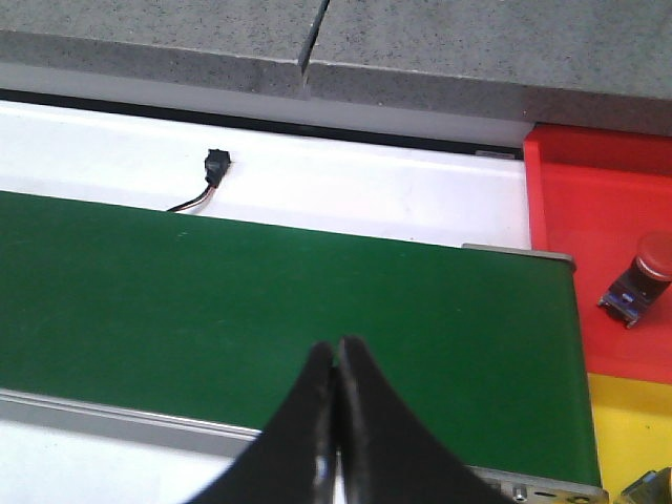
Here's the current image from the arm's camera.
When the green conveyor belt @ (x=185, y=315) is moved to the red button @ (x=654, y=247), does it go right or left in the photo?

right

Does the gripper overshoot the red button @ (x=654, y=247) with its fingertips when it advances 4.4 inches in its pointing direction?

no

